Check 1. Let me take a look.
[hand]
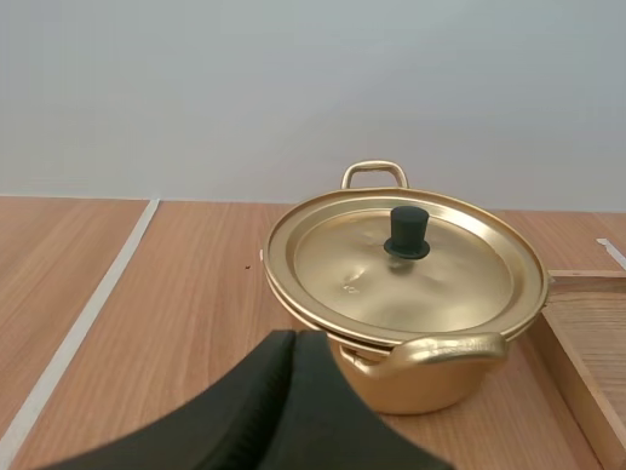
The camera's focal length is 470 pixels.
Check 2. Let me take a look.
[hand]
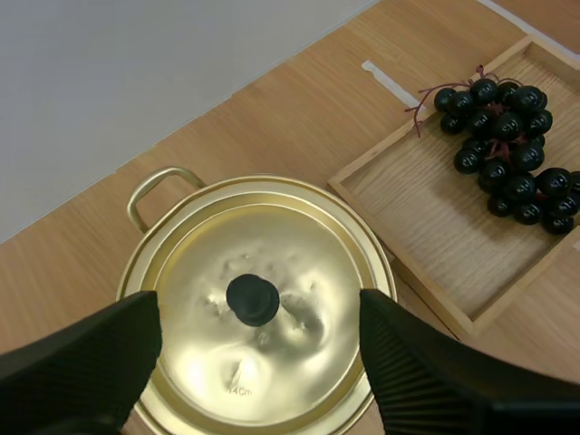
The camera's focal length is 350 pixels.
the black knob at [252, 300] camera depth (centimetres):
18.6
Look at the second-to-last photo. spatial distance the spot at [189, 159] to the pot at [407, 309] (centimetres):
30.4
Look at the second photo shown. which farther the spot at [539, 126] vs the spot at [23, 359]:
spot at [539, 126]
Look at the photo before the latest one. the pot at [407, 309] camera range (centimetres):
24.2
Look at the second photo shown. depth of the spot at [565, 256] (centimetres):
28.3
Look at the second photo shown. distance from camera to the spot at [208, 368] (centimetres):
20.1
